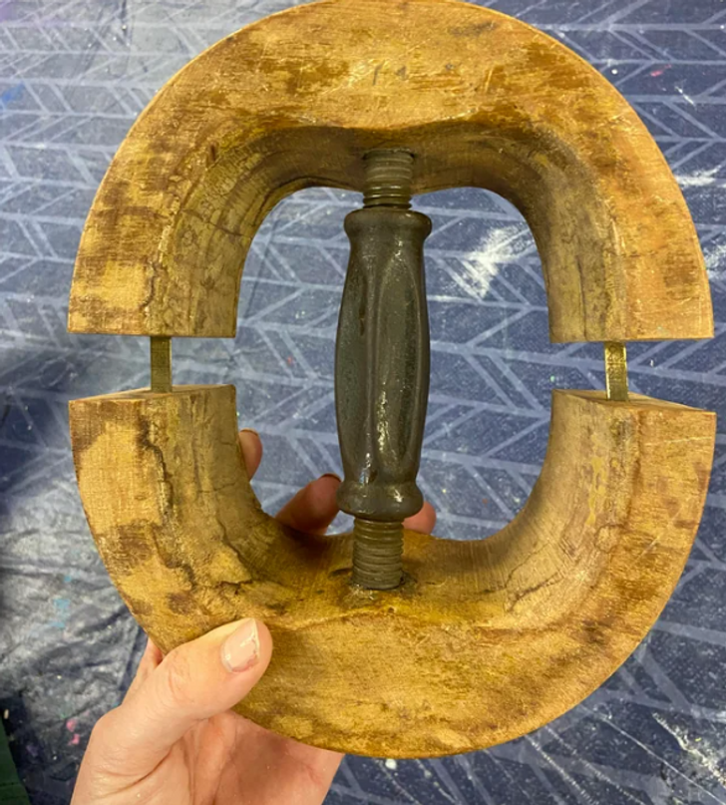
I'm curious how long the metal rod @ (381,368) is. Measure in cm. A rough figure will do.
13

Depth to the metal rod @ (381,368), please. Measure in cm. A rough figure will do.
28

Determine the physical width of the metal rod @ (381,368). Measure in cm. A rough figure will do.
3

